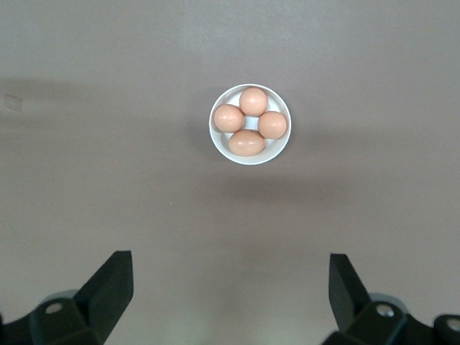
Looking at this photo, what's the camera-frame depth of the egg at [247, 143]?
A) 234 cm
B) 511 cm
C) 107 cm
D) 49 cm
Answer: D
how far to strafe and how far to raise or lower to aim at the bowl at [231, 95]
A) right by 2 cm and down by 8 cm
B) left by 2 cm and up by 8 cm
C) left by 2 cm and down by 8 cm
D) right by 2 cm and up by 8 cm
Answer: B
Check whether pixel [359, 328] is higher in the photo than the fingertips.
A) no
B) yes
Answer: A
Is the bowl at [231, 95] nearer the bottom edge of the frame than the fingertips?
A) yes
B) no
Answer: B
